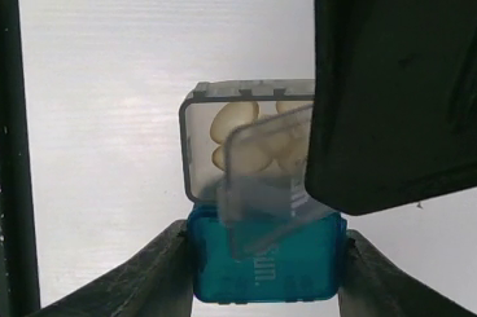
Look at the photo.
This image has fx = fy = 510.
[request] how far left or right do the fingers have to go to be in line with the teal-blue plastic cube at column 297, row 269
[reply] 8 mm to the right.
